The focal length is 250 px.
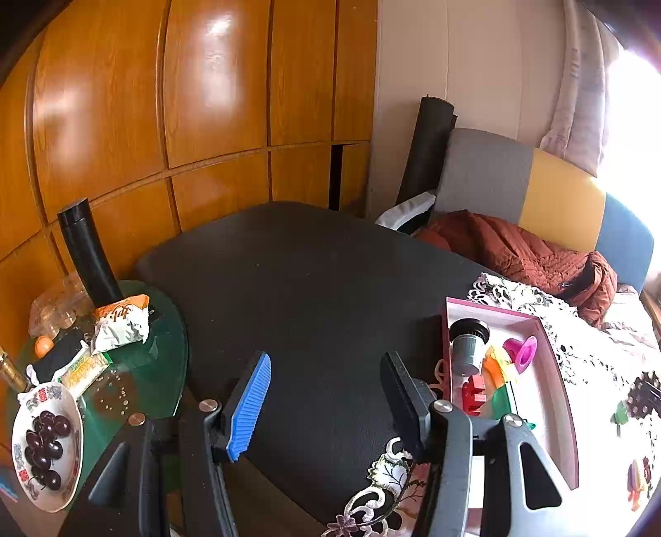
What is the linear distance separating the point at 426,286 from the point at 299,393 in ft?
0.979

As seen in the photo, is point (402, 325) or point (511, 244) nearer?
point (402, 325)

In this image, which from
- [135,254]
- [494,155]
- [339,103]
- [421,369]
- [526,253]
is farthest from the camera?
[339,103]

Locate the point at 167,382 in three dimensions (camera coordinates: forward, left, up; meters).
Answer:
(0.272, 0.208, -0.124)

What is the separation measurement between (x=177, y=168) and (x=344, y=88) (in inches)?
34.92

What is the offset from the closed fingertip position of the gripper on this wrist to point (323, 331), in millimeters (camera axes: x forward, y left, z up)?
(219, 2, -25)

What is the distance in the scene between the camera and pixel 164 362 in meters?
0.295

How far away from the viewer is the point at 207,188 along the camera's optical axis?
0.703m

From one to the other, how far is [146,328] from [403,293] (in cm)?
42.0

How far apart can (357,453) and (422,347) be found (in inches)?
6.78

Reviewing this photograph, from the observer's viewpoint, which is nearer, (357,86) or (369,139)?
(357,86)

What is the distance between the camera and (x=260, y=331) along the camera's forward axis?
347 millimetres

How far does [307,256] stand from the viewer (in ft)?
1.672

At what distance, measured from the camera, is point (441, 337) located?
33.9 cm

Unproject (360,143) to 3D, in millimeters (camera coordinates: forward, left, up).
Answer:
(1231, -193, 798)

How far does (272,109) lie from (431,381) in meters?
0.943

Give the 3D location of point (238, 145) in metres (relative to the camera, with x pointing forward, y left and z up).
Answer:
(0.715, 0.287, 0.476)

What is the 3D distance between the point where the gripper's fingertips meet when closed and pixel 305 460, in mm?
156

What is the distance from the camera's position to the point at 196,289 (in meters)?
0.421

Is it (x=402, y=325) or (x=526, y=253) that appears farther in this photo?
(x=526, y=253)

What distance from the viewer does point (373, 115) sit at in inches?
48.01

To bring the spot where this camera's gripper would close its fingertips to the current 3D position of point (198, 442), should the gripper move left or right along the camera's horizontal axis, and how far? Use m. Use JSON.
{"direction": "left", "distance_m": 0.035}

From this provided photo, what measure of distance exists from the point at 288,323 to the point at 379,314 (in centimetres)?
13.8

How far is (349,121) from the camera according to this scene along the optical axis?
1.086 metres

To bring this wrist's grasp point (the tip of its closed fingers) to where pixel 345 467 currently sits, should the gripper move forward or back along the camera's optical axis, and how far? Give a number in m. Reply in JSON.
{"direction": "forward", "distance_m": 0.071}

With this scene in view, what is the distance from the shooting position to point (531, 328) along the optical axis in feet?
1.064

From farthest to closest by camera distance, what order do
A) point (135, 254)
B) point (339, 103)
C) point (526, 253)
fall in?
point (339, 103)
point (526, 253)
point (135, 254)
